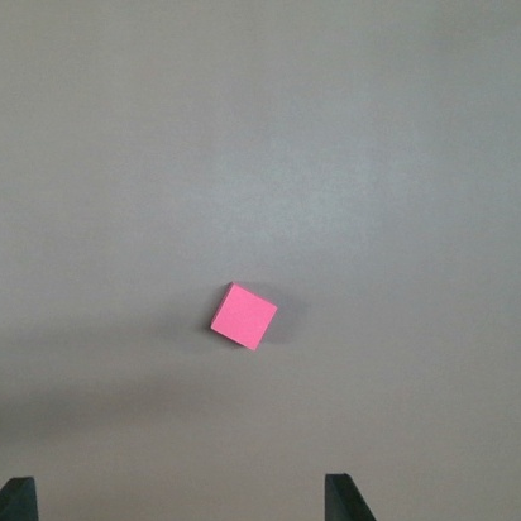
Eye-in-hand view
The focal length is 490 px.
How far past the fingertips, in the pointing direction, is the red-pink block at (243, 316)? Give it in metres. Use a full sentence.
Counting only the direction the gripper points, the red-pink block at (243, 316) is ahead of the jaw tips by 0.422 m.

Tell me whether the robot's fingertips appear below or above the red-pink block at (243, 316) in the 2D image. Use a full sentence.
In the 2D image, the robot's fingertips are below the red-pink block at (243, 316).

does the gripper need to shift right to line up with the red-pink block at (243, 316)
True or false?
True.

